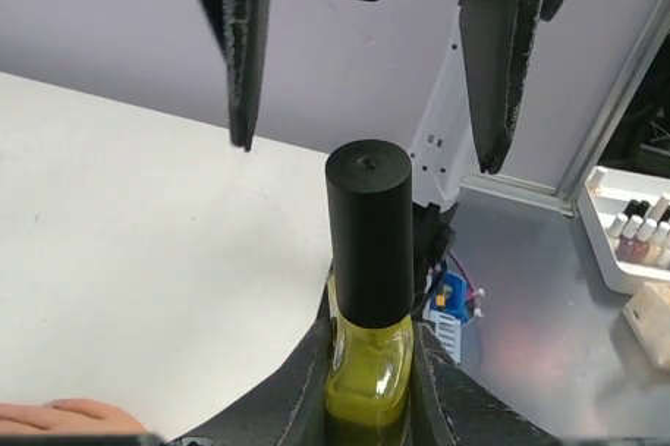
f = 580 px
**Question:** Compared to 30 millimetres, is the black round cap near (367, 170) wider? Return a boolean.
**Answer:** false

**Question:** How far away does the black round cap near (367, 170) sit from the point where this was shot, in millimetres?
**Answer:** ~96 millimetres

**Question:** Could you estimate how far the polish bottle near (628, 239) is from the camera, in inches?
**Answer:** ~32.0 inches

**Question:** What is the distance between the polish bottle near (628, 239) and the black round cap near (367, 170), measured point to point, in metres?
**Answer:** ~0.800 metres

